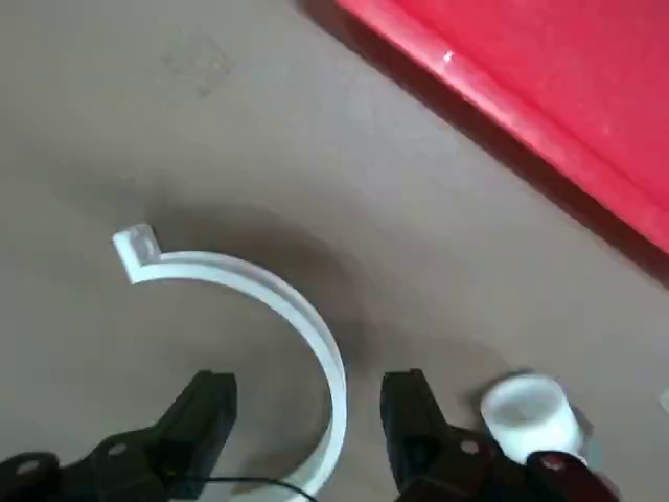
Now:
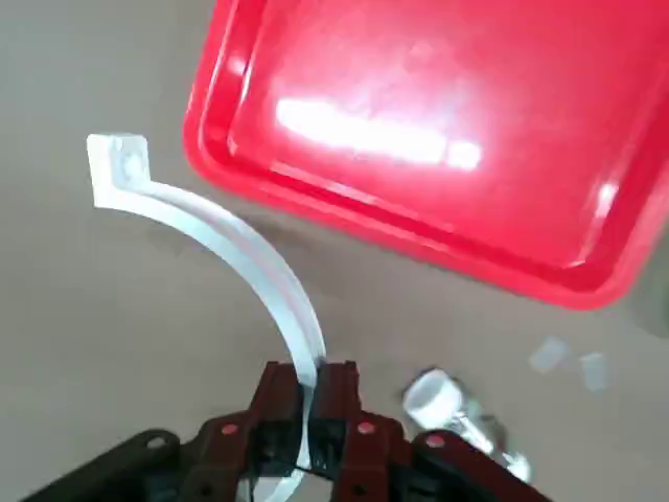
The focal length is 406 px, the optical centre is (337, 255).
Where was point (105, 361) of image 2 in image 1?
[48, 232]
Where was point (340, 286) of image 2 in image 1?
[439, 215]
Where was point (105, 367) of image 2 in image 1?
[46, 242]
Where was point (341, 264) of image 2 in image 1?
[451, 182]
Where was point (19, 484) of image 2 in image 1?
out of view
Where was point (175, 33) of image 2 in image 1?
out of view
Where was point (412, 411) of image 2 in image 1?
[501, 427]
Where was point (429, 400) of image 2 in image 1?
[534, 417]
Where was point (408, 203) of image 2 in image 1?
[582, 117]
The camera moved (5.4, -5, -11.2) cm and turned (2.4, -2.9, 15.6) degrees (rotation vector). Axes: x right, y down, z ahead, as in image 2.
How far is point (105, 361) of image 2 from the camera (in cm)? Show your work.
Same point in image 1: (48, 232)
Lens distortion: small
Without the rotation = (48, 232) rotated by (-2.4, 2.9, -15.6) degrees = (84, 323)
Parallax in y = 323 − 361 = -38 px
Pixels from centre = 323 − 255 = 68 px
Depth = (focal length × move down − pixels from centre × move ahead) ÷ parallax = (406 × (-5) − 68 × (-11.2)) ÷ (-38) = (-2030 − (-761.6)) ÷ (-38) = -1268.4 ÷ (-38) = 33.4 cm
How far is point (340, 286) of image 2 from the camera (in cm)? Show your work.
Same point in image 1: (439, 215)
Lens distortion: small
Without the rotation = (439, 215) rotated by (-2.4, 2.9, -15.6) degrees = (448, 203)
Parallax in x = 448 − 340 = 108 px
Pixels from centre = 448 − 337 = 111 px
Depth = (focal length × move right − pixels from centre × move ahead) ÷ parallax = (406 × 5.4 − 111 × (-11.2)) ÷ 108 = (2192.4 − (-1243.2)) ÷ 108 = 3435.6 ÷ 108 = 31.8 cm
